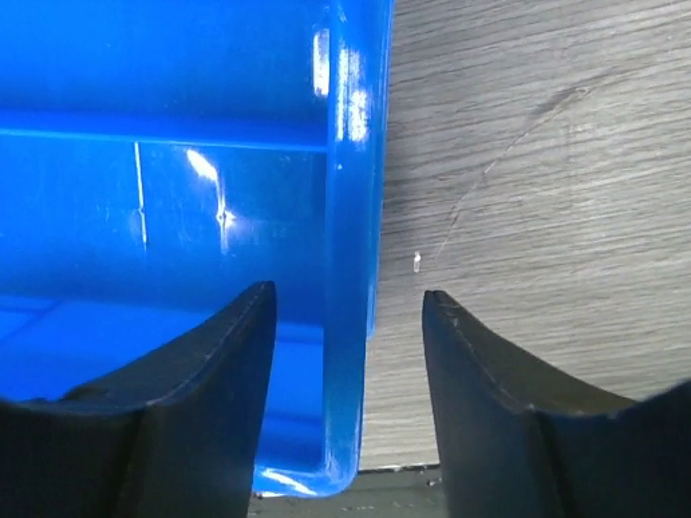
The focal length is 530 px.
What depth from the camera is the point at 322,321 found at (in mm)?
211

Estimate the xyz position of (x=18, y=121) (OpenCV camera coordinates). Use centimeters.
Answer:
(-12.0, -5.0, 19.1)

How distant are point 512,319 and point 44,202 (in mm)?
199

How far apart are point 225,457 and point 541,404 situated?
0.058 metres

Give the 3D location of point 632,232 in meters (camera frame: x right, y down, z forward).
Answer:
(0.106, -0.010, 0.190)

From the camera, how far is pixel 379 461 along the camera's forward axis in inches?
9.45

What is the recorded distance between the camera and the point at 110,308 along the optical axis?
22.5 cm

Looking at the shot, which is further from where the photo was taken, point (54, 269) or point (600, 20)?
point (54, 269)

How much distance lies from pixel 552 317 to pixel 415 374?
0.060 meters

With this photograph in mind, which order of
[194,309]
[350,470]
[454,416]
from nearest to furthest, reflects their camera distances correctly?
[454,416] < [350,470] < [194,309]

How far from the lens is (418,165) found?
0.195 meters

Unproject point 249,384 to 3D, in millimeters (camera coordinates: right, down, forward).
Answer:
(-21, 28, 117)

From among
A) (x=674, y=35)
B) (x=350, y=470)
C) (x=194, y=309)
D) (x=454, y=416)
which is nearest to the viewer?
(x=454, y=416)

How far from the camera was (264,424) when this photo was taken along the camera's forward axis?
155mm

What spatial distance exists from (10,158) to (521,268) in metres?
0.212

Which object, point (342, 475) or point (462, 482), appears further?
point (342, 475)

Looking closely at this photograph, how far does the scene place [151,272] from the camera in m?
0.221

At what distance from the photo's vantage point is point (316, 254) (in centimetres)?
20.7

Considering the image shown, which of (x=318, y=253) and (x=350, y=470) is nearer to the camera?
(x=350, y=470)

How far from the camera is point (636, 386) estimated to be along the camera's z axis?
8.24 inches

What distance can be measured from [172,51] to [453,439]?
167 millimetres

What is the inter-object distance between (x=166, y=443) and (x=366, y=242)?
2.54 inches

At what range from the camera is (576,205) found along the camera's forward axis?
191 mm
